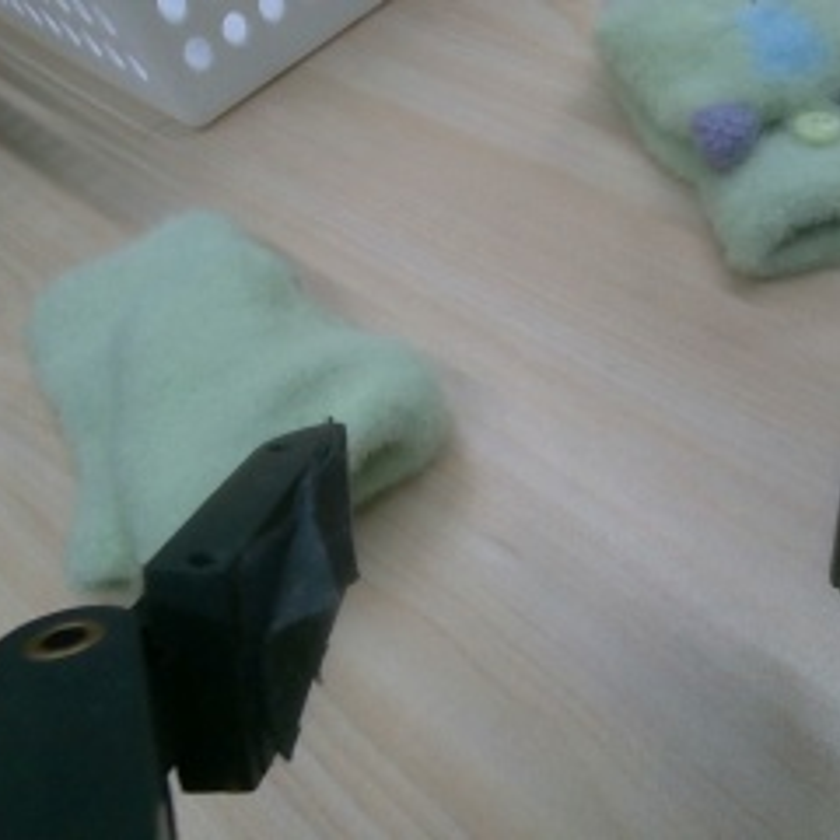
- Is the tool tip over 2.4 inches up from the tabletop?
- no
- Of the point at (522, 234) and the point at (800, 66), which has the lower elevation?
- the point at (522, 234)
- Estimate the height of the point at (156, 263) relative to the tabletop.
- 0.8 inches
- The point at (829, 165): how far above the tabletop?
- 0.7 inches
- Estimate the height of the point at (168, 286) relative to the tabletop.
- 0.8 inches
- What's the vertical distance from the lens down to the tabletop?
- 5.4 inches
